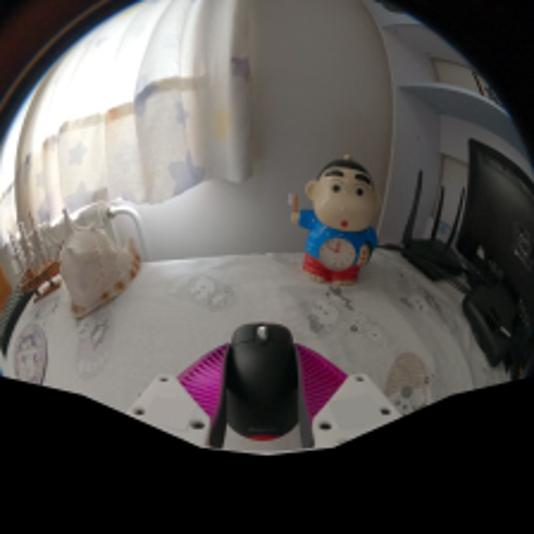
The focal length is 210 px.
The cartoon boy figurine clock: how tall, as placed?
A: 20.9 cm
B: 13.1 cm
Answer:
A: 20.9 cm
